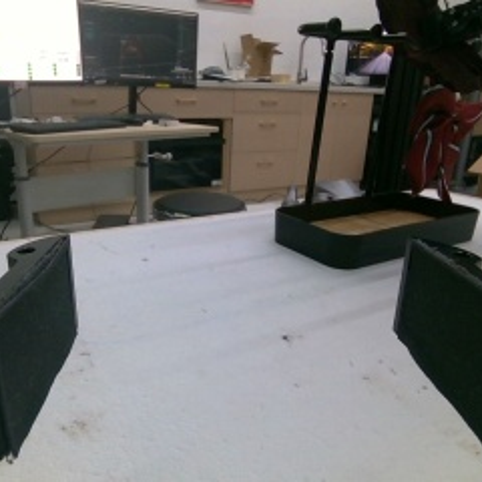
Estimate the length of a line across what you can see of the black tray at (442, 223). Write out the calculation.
Actual span: about 21.8 cm
Edges: (280, 242), (477, 217)
Span in the image = sqrt((477 - 280)^2 + (242 - 217)^2) = 199 px
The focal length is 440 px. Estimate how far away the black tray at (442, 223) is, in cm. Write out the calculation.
Depth = focal length * actual span / span in the image = 440 * 21.8 / 199 = 48.2 cm
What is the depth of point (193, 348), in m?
0.262
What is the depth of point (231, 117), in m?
2.210
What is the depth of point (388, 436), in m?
0.192
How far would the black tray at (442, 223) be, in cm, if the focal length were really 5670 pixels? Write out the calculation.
Depth = focal length * actual span / span in the image = 5670 * 21.8 / 199 = 621.1 cm
